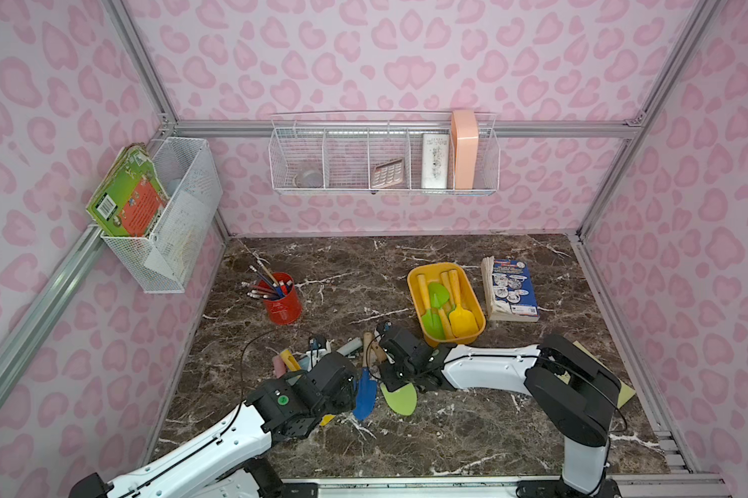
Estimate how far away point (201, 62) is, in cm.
86.3
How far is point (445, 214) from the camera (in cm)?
122.3
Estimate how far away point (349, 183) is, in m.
1.130
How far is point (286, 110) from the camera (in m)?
0.957
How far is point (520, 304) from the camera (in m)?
1.029
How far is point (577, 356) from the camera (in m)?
0.518
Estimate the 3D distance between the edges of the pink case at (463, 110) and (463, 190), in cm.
18.2
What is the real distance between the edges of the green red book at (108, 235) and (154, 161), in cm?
18.4
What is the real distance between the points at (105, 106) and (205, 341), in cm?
58.1
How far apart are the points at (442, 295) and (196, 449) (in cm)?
71.8
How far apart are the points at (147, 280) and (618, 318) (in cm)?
120.7
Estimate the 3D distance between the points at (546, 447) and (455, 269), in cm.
48.2
